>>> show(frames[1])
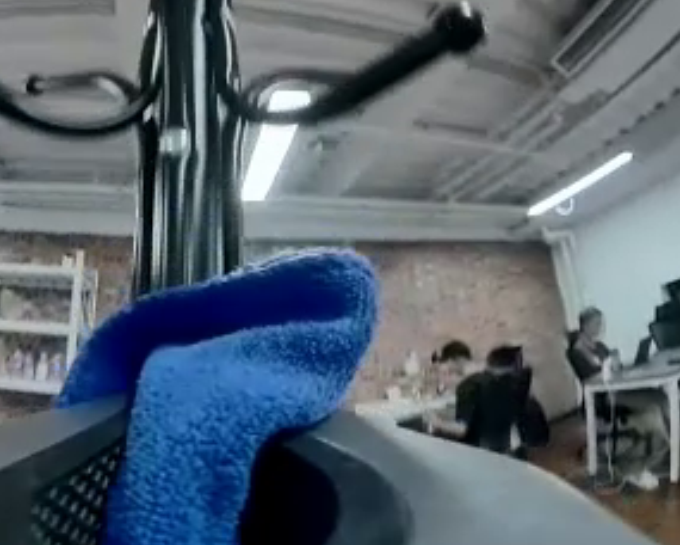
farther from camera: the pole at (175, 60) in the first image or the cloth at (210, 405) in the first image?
The pole is further away.
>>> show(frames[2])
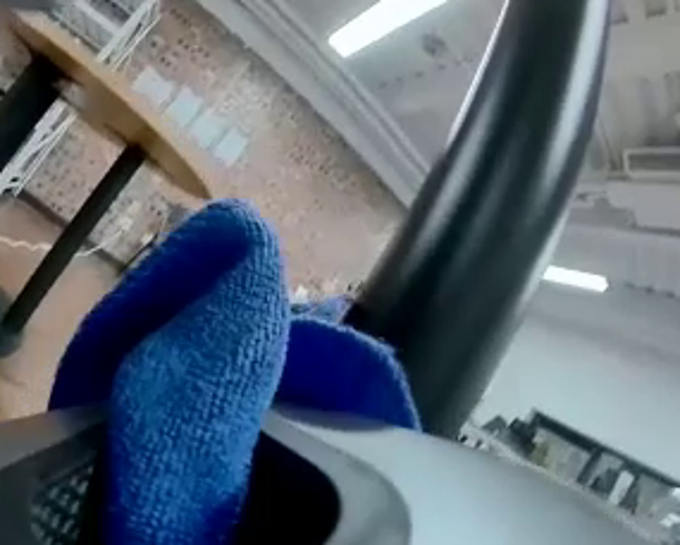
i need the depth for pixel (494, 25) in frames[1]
1.73 m or so.
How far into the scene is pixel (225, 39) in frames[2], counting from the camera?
Pixel (225, 39) in frames[2] sits about 2.81 m away.
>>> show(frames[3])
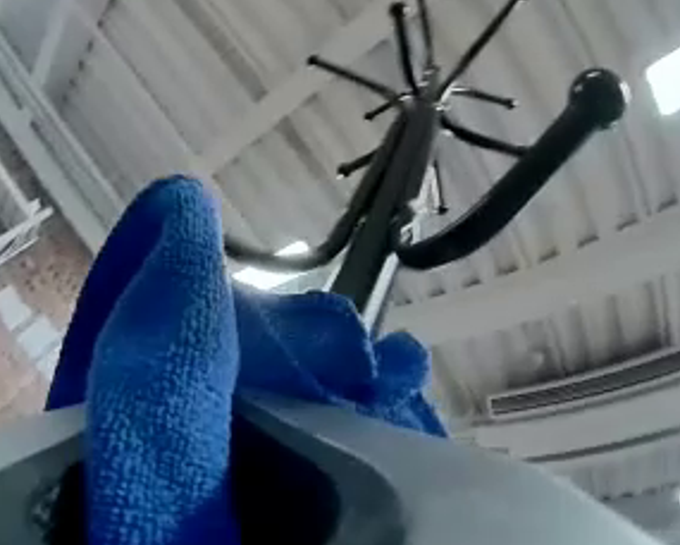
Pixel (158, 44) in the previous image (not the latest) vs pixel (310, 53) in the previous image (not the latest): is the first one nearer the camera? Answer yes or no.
yes
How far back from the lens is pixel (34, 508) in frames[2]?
It's roughly 0.05 m from the lens.
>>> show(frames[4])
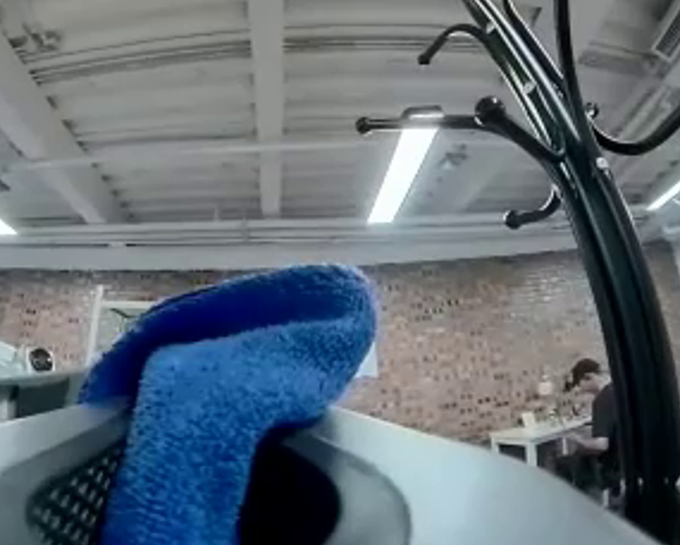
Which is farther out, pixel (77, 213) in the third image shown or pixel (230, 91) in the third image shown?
Pixel (77, 213) in the third image shown, by depth.
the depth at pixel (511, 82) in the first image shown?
Maybe 2.71 m.
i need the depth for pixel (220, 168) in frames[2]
Around 3.11 m.
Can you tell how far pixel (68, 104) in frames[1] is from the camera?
Somewhere near 1.86 m.
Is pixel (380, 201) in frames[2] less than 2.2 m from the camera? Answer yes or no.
no
